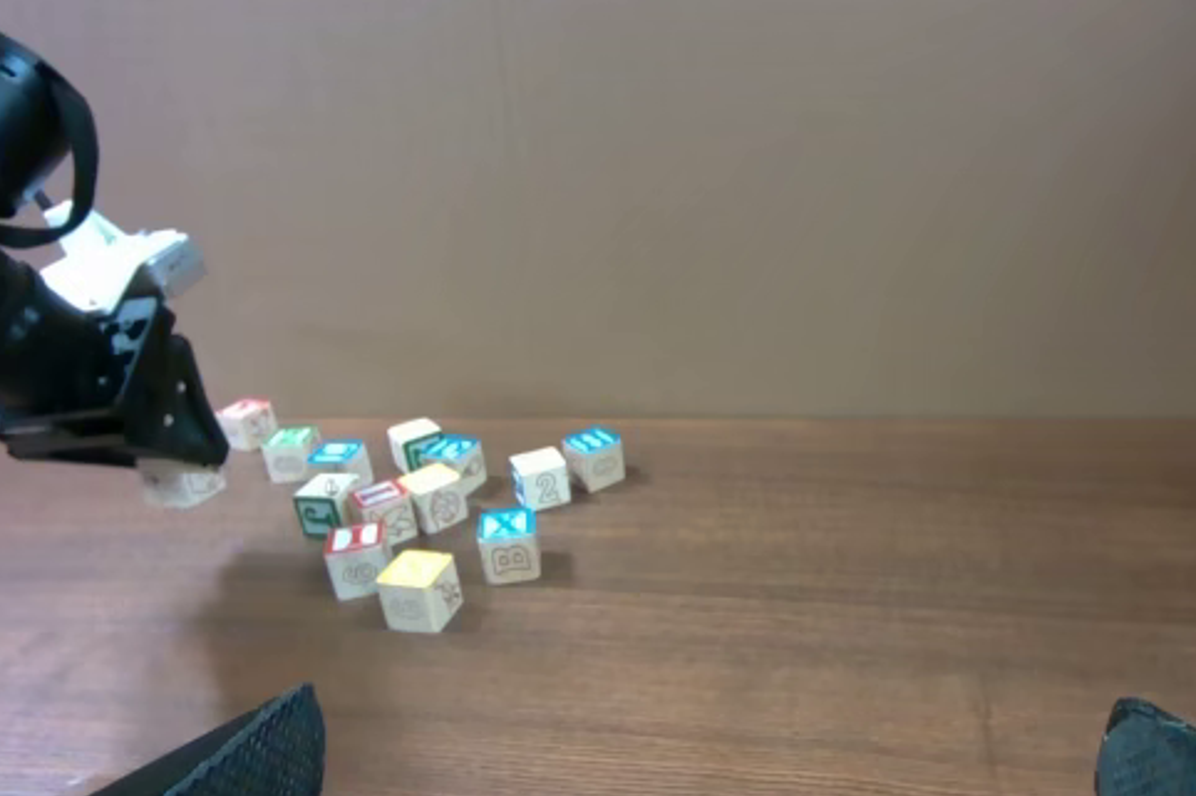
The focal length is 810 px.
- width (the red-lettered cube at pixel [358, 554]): 3.2 cm
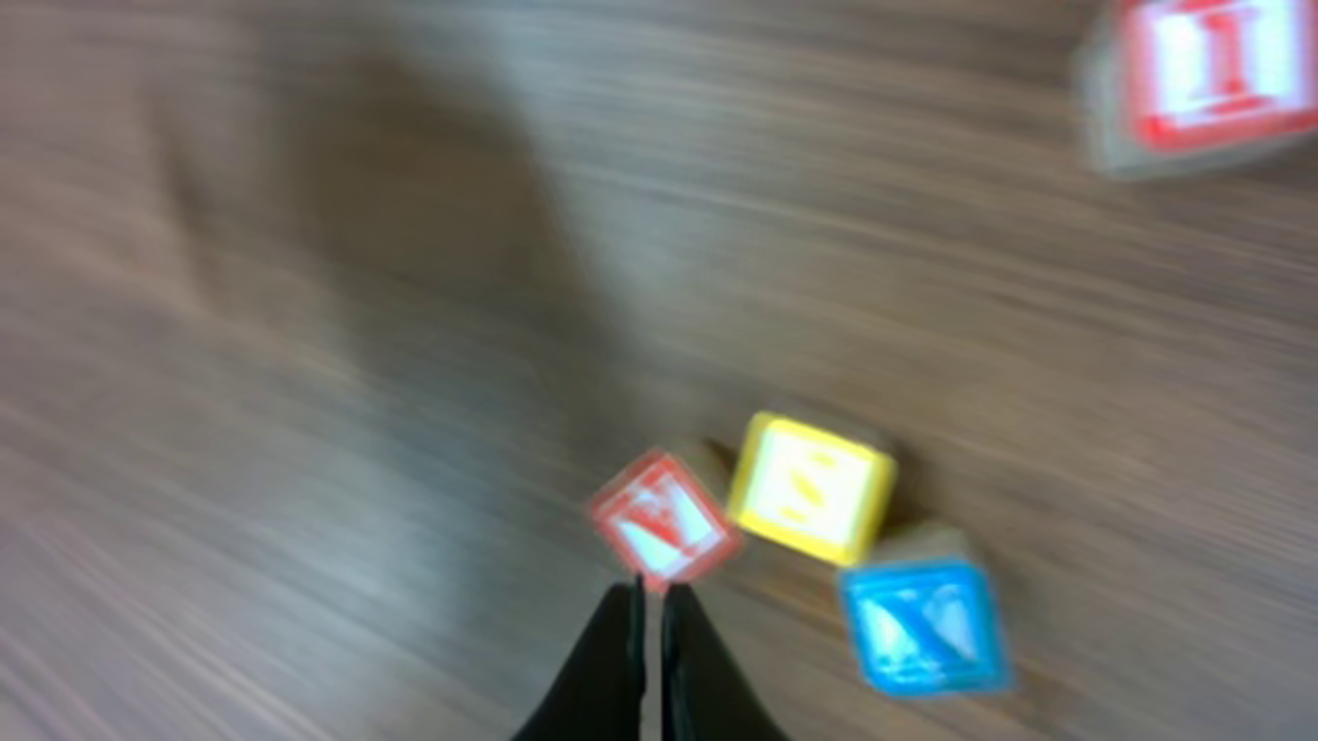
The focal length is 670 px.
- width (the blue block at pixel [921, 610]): 3.2 cm
